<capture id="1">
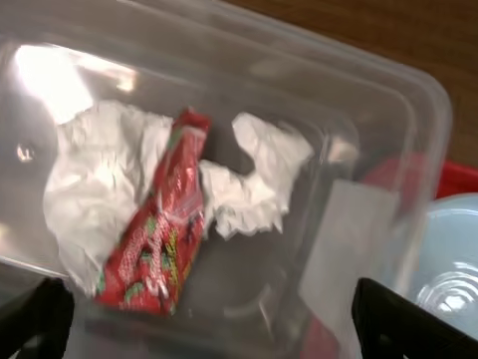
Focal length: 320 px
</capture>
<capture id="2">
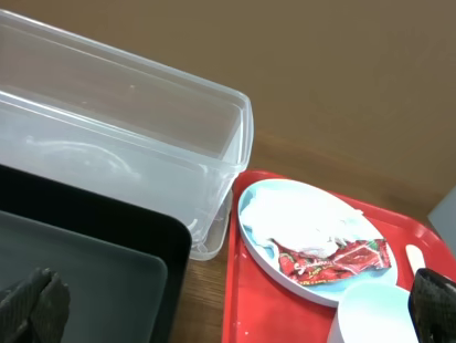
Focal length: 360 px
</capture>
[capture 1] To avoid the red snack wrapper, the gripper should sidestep right.
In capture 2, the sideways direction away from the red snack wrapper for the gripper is left.
